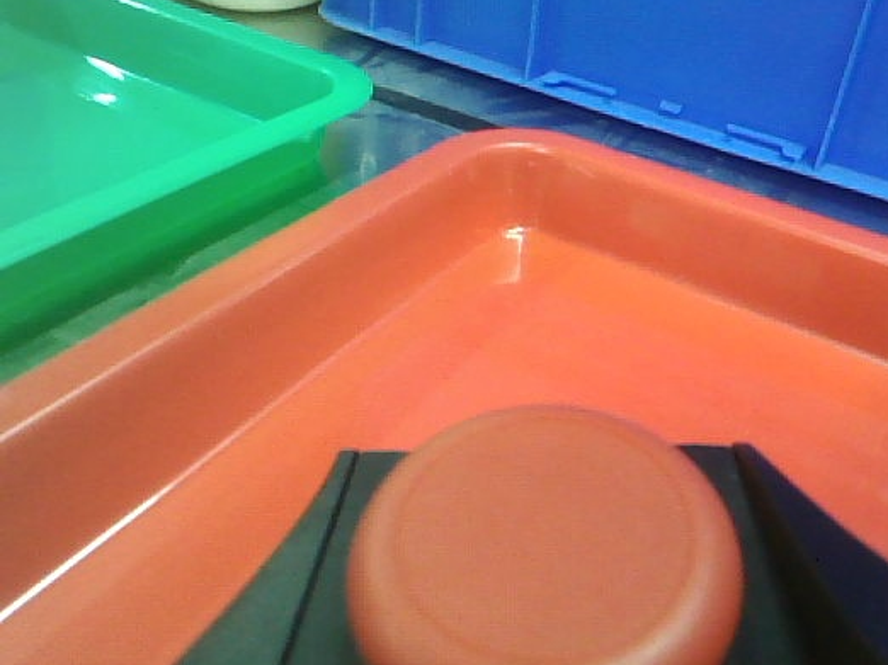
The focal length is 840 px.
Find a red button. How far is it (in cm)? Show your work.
Pixel: (546, 562)
Edges: (349, 562), (740, 562)
Size in pixels = 740 - 349 = 391 px
Physical size ≈ 4.0 cm
Distance = focal length × physical size / size in pixels = 840 × 4.0 / 391 = 8.6 cm
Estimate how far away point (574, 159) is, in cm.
27.8
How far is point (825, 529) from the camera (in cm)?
9.8
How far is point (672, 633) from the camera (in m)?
0.078
